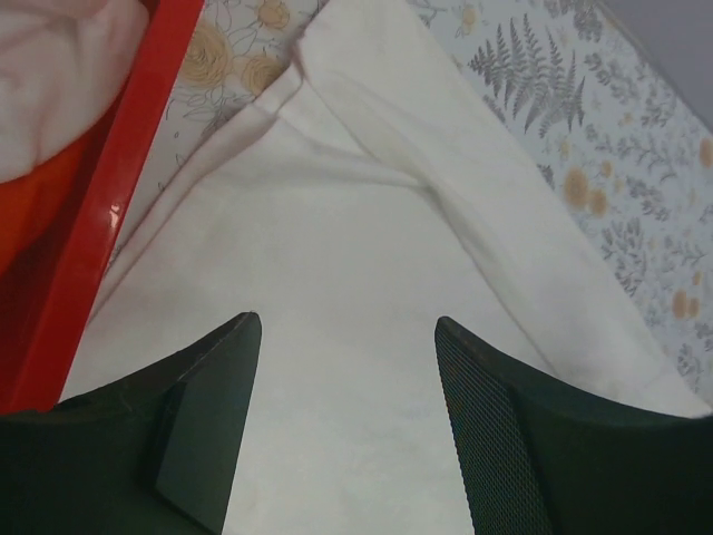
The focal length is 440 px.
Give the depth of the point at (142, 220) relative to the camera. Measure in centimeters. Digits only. 22.9
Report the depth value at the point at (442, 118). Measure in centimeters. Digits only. 32.9
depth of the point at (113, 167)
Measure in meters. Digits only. 0.152
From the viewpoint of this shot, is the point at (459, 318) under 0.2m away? No
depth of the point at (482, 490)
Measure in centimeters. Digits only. 9.4
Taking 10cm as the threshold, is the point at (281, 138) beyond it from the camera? Yes
